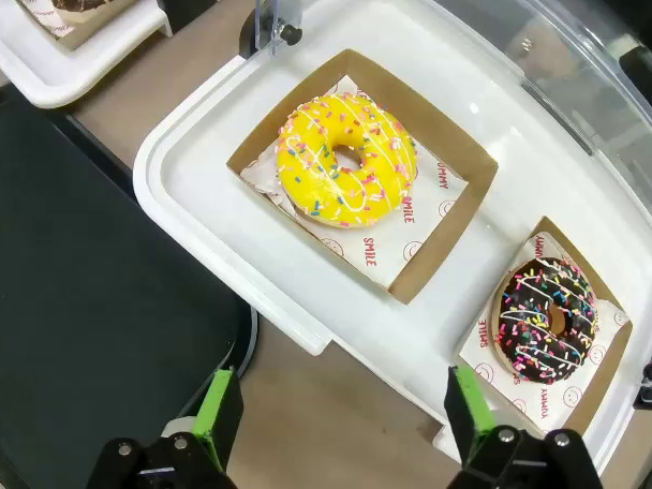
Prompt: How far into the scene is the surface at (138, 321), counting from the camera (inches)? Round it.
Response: 9

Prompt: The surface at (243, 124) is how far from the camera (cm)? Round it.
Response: 27

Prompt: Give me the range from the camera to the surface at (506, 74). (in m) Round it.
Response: 0.31

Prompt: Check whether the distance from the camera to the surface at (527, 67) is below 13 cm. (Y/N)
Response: N

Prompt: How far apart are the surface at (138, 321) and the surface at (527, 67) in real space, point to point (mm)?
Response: 375

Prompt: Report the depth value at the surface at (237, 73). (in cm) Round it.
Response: 26

